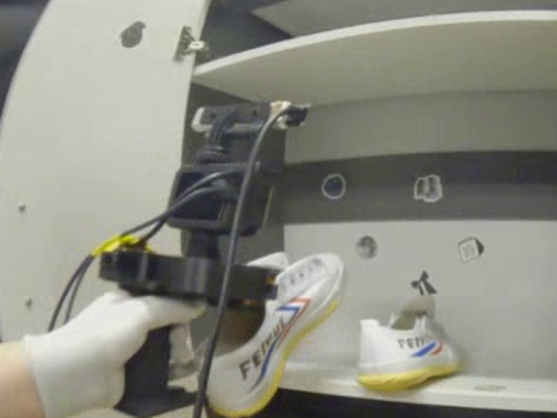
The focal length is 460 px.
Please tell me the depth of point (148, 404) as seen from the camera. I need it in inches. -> 10.9 inches.
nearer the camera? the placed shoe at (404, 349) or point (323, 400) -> The placed shoe at (404, 349).
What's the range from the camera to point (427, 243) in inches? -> 27.3 inches.
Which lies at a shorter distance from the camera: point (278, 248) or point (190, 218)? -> Point (190, 218).
